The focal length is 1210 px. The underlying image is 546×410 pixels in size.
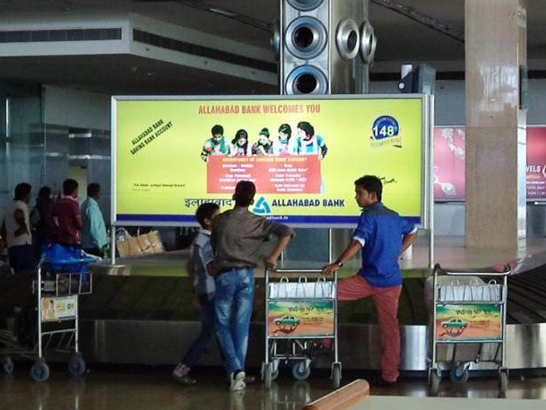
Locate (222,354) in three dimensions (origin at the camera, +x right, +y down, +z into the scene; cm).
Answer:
(-40, 121, 977)

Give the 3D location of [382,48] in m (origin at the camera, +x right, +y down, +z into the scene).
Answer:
(2.78, -3.97, 30.65)

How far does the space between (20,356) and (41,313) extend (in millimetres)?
588

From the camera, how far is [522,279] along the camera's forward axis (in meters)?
13.4

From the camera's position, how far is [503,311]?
31.4 feet

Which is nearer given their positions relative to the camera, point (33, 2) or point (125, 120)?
point (125, 120)

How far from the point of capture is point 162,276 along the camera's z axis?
12.5 m

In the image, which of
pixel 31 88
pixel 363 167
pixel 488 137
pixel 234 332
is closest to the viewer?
pixel 234 332

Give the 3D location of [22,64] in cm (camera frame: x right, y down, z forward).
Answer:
(-509, -287, 2461)

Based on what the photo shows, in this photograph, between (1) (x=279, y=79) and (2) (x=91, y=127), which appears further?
(2) (x=91, y=127)

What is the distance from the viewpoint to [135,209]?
43.0 feet

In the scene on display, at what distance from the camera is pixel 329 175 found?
12967 millimetres

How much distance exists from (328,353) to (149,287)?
2.62 m

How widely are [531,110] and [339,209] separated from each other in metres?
21.6

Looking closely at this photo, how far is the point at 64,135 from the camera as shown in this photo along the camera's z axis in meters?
30.7

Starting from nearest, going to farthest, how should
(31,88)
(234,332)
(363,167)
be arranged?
(234,332) → (363,167) → (31,88)

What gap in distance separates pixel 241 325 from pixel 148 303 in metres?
2.21

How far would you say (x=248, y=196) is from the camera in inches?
372

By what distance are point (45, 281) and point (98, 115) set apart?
22.3 m

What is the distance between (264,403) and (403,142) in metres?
4.46

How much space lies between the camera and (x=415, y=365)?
10.2 meters

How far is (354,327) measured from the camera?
1026 centimetres

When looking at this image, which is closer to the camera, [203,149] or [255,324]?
[255,324]
